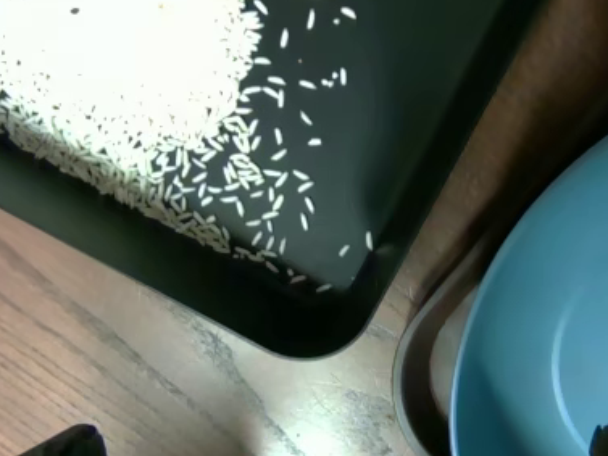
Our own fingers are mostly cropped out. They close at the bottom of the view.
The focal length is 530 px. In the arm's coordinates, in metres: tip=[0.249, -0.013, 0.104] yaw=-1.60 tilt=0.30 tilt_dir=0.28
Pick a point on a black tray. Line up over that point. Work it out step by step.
Black tray: at (426, 47)
Where the gripper would land: (364, 328)
Error right in the picture: about 0.018 m
Error up in the picture: about 0.095 m
Picture right, in the arm's axes = (cos(yaw), sin(yaw)) = (cos(-1.60), sin(-1.60)) = (-0.029, -1.000)
Picture up, in the arm's axes = (-sin(yaw), cos(yaw)) = (1.000, -0.029)
Move = error right * picture right + error up * picture up = 0.018 * (-0.029, -1.000) + 0.095 * (1.000, -0.029) = (0.094, -0.021) m
New position = tip + move = (0.249, -0.013) + (0.094, -0.021) = (0.343, -0.034) m
Distance to move = sqrt(0.094^2 + (-0.021)^2) = 0.096 m
Lined up before moving (within 0.02 m)? 0.096 >= 0.02, so no
